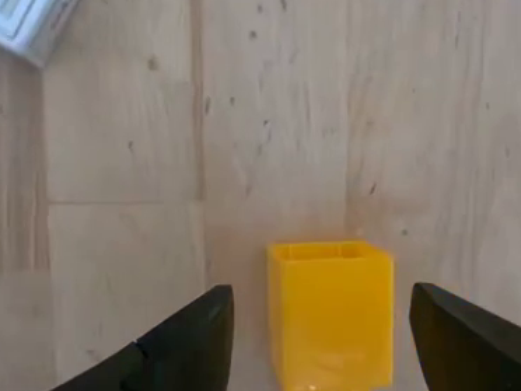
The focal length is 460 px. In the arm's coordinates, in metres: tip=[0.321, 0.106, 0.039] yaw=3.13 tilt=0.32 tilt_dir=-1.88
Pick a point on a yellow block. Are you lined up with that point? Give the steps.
Yellow block: pixel (328, 335)
Going straight down, the gripper lands at: (314, 293)
Error right in the image ≈ 0.004 m
Error up in the image ≈ -0.012 m
Image right, in the arm's axes = (cos(yaw), sin(yaw)) = (cos(3.13), sin(3.13)) = (-1.000, 0.012)
Image up, in the arm's axes = (-sin(yaw), cos(yaw)) = (-0.012, -1.000)
Move = error right * image right + error up * image up = 0.004 * (-1.000, 0.012) + (-0.012) * (-0.012, -1.000) = (-0.004, 0.012) m
Goal = tip + move = (0.321, 0.106) + (-0.004, 0.012) = (0.317, 0.118) m
Distance to move = sqrt((-0.004)^2 + 0.012^2) = 0.013 m
Lined up (within 0.02 m)? 0.013 < 0.02, so yes
